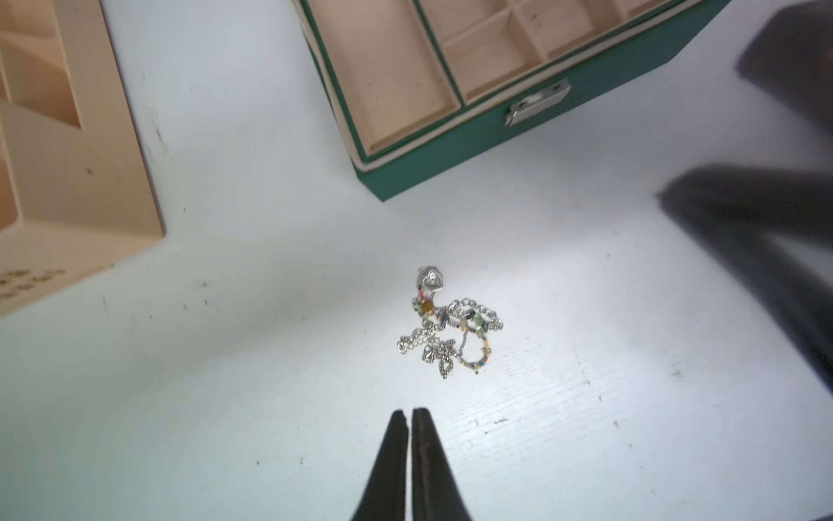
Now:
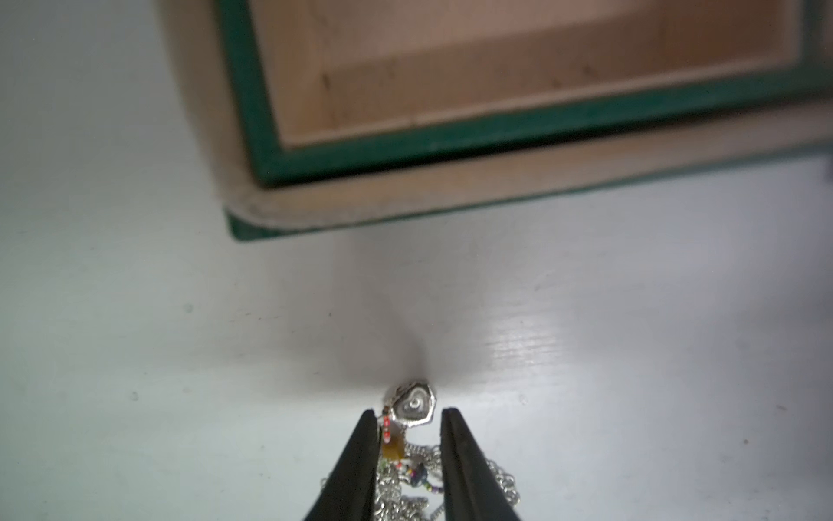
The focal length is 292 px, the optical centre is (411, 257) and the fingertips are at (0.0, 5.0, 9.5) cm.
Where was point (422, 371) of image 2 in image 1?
[433, 261]
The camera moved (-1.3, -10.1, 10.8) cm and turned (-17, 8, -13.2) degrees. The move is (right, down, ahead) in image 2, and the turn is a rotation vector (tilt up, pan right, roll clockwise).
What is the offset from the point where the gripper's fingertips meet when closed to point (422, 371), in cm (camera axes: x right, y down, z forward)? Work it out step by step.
In image 1: (433, 261)
Lens distortion: small
Corrected for the turn = (433, 261) rotated by (17, -8, 13.2) degrees = (401, 173)
Disparity in y = 173 - 371 = -198 px
Pixels from centre = 173 - 257 = -84 px
Depth = (focal length · move down - pixels from centre · move ahead) / disparity = (292 · (-10.1) - (-84) · 10.8) / (-198) = (-2949.2 - (-907.2)) / (-198) = -2042 / (-198) = 10.3 cm
Right of the camera ≈ 0.4 cm
Down from the camera ≈ 3.8 cm
From the fingertips = (right, down, depth) - fingertips = (0.4, 3.8, 10.3) - (0.0, 5.0, 9.5) = (0.4, -1.2, 0.8) cm
Between the fingers? maybe
